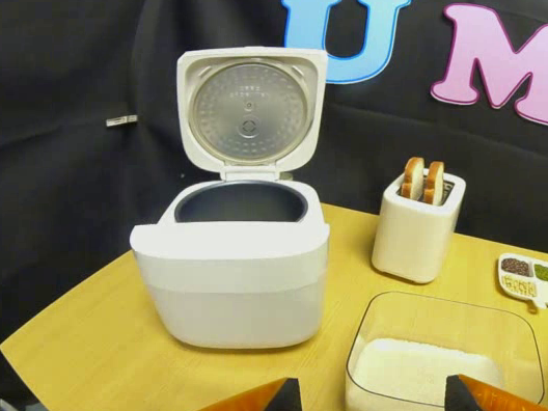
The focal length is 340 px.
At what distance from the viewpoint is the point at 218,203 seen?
0.543 metres

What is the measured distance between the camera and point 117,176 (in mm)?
984

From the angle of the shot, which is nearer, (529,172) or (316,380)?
(316,380)

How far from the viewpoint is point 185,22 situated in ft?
2.679

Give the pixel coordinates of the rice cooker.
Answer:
[233, 273]

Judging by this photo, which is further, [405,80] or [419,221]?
[405,80]

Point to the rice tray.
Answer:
(442, 361)

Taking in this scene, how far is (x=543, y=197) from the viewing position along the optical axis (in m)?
0.577

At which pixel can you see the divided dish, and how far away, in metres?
[535,279], 0.467 metres

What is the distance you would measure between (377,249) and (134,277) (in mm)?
446

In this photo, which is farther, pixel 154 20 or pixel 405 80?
pixel 154 20

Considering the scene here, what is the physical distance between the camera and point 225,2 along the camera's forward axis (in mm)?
764

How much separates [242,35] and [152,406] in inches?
35.78

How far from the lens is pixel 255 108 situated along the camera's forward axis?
0.513m

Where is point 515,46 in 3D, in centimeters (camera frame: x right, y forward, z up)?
(48.2, 50.5, 42.3)

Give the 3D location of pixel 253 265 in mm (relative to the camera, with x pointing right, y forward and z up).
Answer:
(-21, 317, -64)

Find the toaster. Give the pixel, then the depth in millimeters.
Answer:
(417, 228), 472 millimeters

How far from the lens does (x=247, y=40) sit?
2.608 ft

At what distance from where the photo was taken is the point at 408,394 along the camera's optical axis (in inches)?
11.30

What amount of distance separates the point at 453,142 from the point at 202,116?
535mm

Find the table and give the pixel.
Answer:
(98,351)

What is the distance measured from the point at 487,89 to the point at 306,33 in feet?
1.490
